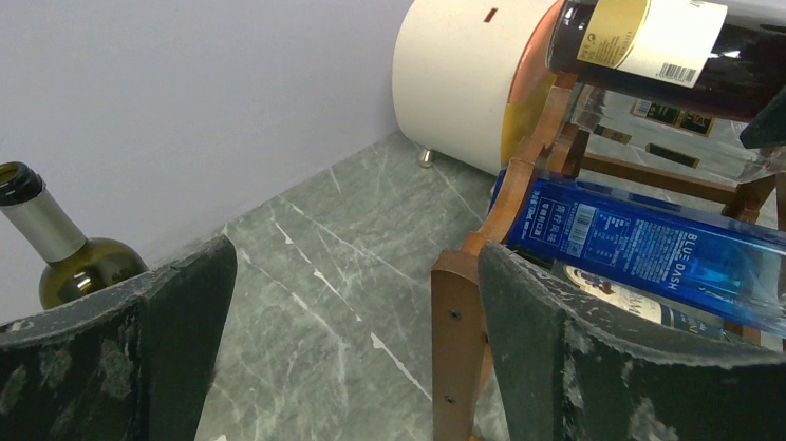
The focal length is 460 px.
[request] If the arm must grab whichever item is horizontally nearer the left edge of the image, which does it take, the white cylinder at (475, 13) or the wine bottle at (703, 57)?
[reply] the white cylinder
[request] If I crop the image to keep only what lies right of the gripper, will the wine bottle at (703, 57) still be in the crop?
[reply] yes
[request] Which fits the blank to make this true, farther from or closer to: 'the wine bottle at (703, 57) is ___ the camera than the white cylinder at (475, 13)'?
[reply] closer to
[request] If a cord tied at the lens exactly reached the wine bottle at (703, 57), would it be too short for the white cylinder at (475, 13)?
[reply] yes
